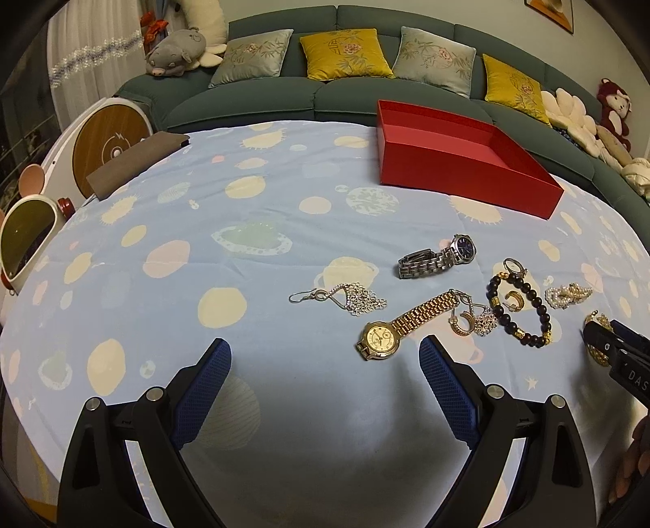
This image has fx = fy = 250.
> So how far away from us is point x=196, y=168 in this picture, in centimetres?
29.7 cm.
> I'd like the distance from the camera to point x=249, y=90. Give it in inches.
31.8 in.
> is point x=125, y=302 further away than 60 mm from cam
Yes.
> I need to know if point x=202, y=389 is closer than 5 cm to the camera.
No.
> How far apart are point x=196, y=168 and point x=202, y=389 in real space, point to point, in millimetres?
317 mm.
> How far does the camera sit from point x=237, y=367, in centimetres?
13.1 cm.
